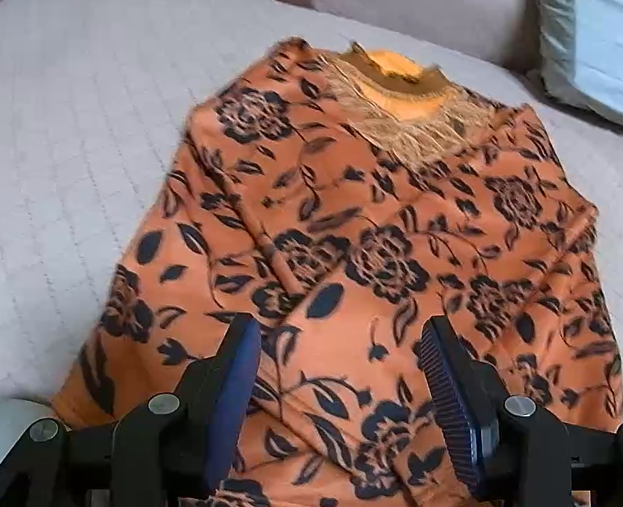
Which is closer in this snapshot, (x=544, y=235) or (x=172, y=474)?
(x=172, y=474)

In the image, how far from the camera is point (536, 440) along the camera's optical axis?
64 millimetres

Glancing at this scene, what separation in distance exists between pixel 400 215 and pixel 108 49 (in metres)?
0.448

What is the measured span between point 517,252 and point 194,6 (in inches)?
23.21

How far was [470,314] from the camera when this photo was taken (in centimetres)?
30.3

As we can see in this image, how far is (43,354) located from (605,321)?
0.479 m

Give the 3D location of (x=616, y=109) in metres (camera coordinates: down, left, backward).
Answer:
(-0.233, -0.504, -0.532)

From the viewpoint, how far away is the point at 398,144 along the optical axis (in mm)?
441

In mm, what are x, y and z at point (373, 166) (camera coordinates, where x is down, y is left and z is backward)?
(-83, -59, -393)

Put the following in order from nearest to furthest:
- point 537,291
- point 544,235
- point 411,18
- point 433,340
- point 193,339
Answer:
point 433,340 → point 193,339 → point 537,291 → point 544,235 → point 411,18

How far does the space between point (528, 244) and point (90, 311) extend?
1.291 feet

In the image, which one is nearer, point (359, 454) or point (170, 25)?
point (359, 454)

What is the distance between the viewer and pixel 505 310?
312 mm

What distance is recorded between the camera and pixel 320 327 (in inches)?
10.79

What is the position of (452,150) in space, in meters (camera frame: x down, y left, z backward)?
(-0.119, -0.163, -0.459)

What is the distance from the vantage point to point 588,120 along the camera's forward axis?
596 mm

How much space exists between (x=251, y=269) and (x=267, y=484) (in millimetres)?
156

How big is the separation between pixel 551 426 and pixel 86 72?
564 millimetres

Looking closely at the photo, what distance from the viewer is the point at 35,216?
31.8 cm

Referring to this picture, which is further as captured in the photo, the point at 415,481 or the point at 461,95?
the point at 461,95

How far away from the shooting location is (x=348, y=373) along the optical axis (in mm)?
262

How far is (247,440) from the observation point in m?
0.243

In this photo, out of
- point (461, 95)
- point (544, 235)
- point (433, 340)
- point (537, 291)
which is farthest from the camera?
point (461, 95)
